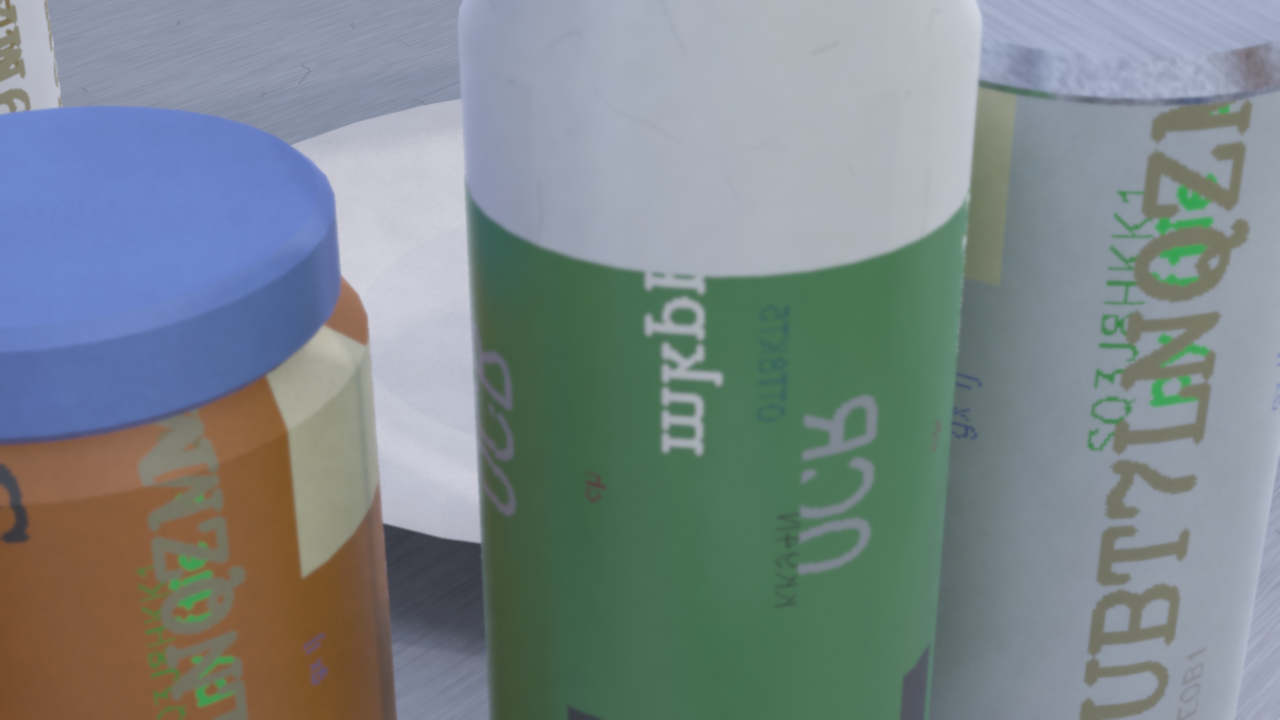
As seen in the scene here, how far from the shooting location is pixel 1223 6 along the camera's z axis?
0.28 meters

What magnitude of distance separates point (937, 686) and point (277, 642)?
0.335ft

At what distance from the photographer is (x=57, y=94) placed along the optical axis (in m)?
0.43

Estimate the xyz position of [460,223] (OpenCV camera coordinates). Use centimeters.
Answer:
(-4.3, -3.3, 49.9)

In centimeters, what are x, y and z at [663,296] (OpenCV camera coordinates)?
(0.3, -0.7, 22.3)

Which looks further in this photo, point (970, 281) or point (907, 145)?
point (970, 281)

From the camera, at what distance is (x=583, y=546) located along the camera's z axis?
243mm

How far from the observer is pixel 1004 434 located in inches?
11.18

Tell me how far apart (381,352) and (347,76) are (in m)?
0.18

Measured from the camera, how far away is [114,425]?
238 mm

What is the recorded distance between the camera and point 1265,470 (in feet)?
0.98

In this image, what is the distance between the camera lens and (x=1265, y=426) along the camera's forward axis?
0.961ft

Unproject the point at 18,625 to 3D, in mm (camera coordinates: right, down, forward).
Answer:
(-73, 31, 244)

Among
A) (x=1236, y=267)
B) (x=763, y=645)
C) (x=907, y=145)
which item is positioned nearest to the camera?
(x=907, y=145)

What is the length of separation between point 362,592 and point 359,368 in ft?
0.10

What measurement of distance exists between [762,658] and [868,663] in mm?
15

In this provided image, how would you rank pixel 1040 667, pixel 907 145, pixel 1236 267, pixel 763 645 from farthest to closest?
1. pixel 1040 667
2. pixel 1236 267
3. pixel 763 645
4. pixel 907 145

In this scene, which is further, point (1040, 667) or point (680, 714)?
point (1040, 667)

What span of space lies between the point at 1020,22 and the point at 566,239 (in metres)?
0.08

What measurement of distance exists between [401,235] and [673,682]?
0.26 m

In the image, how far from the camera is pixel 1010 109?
26.3 centimetres

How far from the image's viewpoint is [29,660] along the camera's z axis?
24.7 cm

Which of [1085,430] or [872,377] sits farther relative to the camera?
[1085,430]
